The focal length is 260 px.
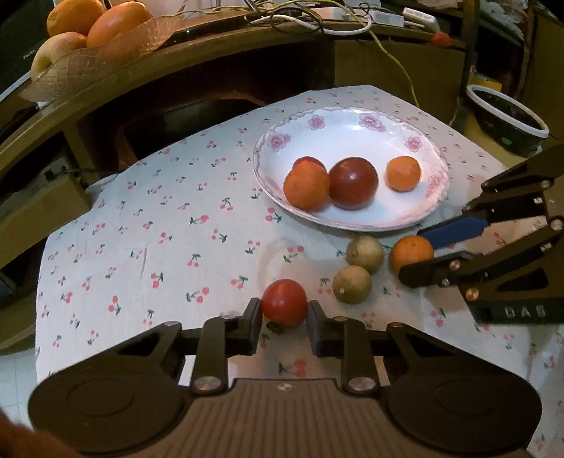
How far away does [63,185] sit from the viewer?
21.8cm

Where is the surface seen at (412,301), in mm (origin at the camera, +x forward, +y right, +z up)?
(167, 91, -40)

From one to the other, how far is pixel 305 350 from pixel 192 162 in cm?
23.9

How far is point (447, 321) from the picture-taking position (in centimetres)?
15.4

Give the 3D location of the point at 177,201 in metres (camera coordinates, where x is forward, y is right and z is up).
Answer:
(0.245, -0.106, 0.043)

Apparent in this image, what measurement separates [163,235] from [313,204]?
0.445 ft

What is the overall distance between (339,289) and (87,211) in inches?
11.75

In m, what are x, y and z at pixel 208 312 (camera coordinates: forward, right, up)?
(0.174, -0.053, -0.048)

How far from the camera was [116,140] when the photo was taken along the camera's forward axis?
29.8 centimetres

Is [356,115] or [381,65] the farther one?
[381,65]

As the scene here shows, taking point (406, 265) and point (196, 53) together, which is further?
point (196, 53)

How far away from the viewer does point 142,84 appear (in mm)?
232

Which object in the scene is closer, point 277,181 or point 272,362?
point 272,362

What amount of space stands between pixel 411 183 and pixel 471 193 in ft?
0.29

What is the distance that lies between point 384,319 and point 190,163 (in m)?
0.26

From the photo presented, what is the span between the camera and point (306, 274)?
0.19 metres

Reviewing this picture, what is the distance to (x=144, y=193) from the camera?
26.1 centimetres

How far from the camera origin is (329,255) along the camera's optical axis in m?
0.20

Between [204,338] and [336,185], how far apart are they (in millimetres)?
148

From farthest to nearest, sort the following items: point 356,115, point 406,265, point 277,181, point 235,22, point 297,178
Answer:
point 235,22
point 356,115
point 277,181
point 297,178
point 406,265

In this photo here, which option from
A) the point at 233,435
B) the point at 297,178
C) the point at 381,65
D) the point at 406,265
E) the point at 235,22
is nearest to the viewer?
the point at 233,435

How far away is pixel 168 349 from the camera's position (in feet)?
0.24

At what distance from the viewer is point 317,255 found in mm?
197
